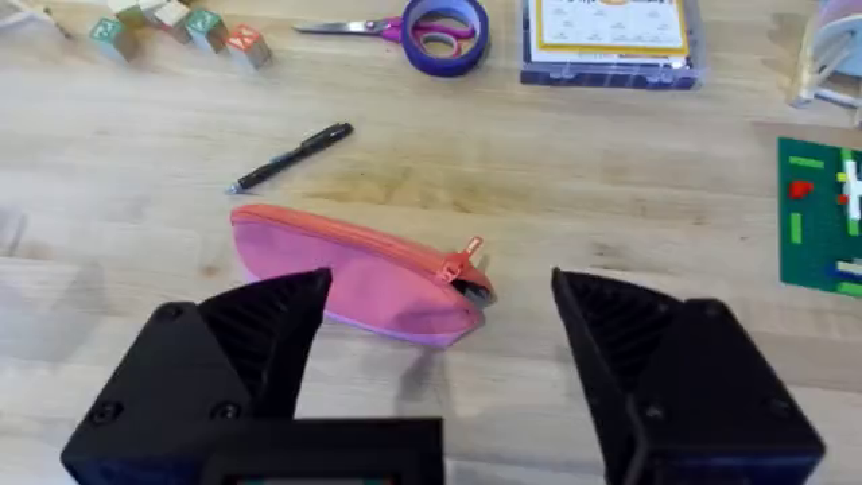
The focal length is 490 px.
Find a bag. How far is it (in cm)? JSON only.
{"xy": [358, 275], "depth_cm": 40.1}
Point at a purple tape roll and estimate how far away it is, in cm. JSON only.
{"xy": [445, 31], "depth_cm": 56.0}
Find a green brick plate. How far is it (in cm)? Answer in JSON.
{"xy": [819, 214], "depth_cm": 48.2}
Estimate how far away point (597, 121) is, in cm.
52.8
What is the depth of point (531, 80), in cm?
53.9
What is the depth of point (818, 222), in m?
0.479
